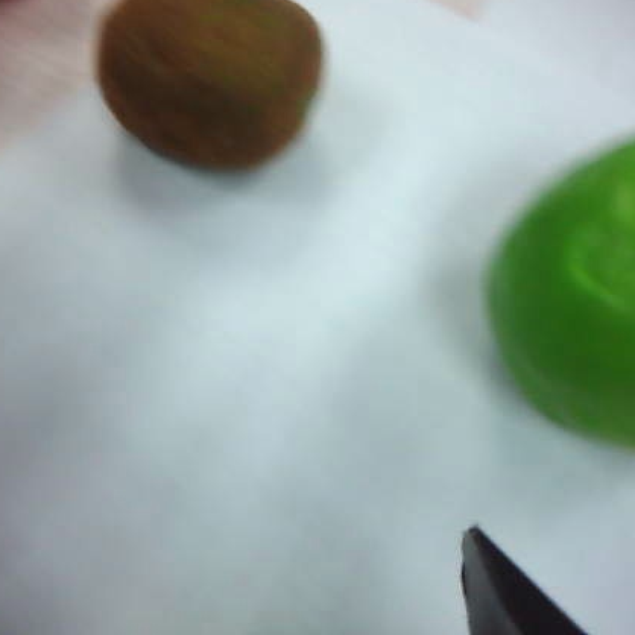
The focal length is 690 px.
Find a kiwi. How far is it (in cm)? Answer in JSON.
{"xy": [211, 63], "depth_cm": 19.1}
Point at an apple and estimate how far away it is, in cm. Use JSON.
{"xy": [628, 286], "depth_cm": 14.2}
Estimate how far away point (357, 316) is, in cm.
20.9
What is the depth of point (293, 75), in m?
0.197
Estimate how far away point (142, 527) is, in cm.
18.2
